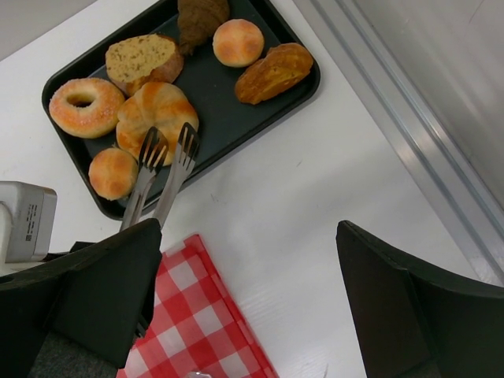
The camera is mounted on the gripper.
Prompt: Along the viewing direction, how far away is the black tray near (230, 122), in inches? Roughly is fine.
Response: 17 in

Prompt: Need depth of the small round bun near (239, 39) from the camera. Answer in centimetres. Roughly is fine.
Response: 39 cm

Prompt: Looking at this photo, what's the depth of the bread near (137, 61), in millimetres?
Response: 421 mm

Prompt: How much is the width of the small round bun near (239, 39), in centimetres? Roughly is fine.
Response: 7 cm

